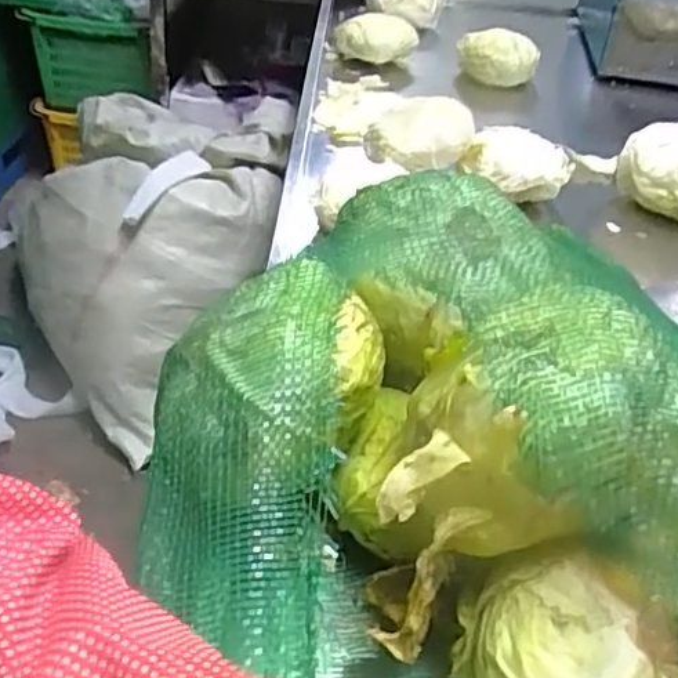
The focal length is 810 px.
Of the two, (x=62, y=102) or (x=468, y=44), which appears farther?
(x=62, y=102)

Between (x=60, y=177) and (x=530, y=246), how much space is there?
136.3cm

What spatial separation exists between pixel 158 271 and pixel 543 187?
82.0cm

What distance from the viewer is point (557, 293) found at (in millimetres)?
512

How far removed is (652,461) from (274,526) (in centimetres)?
21.6

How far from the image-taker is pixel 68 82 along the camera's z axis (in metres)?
2.222

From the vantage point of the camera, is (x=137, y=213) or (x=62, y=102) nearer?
(x=137, y=213)

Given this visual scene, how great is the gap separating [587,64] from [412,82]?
0.340 m

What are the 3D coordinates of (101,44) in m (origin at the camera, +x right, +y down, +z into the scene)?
(-0.621, -0.769, 2.114)

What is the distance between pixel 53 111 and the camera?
7.543 feet

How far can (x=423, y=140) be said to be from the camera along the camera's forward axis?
45.45 inches

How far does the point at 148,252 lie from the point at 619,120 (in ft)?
2.981

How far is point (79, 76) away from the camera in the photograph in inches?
86.48

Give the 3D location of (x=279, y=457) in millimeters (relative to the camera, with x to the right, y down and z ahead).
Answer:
(-37, 74, 500)

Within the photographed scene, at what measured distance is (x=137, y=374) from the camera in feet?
5.381

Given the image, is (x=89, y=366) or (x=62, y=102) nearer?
(x=89, y=366)

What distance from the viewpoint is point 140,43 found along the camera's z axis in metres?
2.053

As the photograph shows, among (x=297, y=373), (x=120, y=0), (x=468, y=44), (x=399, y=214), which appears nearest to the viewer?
(x=297, y=373)

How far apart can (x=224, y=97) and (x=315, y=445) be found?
5.999 ft

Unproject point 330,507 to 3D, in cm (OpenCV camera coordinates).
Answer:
(-0.5, 10.0, 47.5)

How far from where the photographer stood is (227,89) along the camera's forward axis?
2.144 m

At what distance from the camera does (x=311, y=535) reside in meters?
0.470

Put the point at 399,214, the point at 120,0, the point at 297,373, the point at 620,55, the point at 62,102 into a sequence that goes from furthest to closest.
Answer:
the point at 62,102
the point at 120,0
the point at 620,55
the point at 399,214
the point at 297,373
